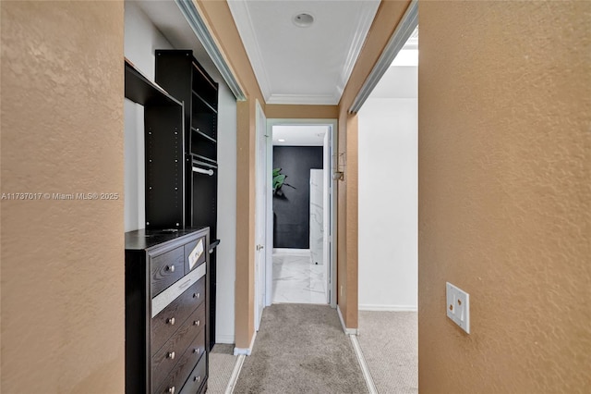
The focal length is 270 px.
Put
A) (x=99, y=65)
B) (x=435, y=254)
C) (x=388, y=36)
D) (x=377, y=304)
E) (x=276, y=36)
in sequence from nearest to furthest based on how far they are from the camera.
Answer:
(x=99, y=65)
(x=435, y=254)
(x=388, y=36)
(x=276, y=36)
(x=377, y=304)

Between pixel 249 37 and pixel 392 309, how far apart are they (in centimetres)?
333

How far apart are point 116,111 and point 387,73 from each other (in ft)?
8.46

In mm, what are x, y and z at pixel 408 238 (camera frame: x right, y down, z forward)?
(1412, 513, 3314)

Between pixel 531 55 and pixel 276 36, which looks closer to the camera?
pixel 531 55

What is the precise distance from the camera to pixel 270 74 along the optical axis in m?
2.74

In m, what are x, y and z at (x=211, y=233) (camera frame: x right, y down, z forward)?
(-0.76, 0.33, 2.38)

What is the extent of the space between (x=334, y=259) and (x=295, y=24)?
2.60m

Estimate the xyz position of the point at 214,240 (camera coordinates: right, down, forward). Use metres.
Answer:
(-0.70, 0.38, 2.31)

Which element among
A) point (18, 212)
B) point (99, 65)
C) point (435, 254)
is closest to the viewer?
point (18, 212)

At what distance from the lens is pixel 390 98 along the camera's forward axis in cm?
326

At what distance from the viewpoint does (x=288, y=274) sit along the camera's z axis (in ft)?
16.3

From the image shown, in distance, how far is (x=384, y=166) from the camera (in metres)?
3.32

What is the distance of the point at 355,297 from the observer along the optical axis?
2.76m

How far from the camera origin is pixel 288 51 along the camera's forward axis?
7.57ft

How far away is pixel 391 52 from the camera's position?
1529mm

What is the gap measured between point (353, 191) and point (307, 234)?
4009mm

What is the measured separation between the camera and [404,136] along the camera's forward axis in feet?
10.8

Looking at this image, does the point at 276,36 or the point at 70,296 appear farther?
the point at 276,36

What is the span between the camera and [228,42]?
1707 mm

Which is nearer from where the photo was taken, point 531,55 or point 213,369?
point 531,55

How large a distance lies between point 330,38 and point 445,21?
1.43 m

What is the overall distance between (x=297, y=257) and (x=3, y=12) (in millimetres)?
6153
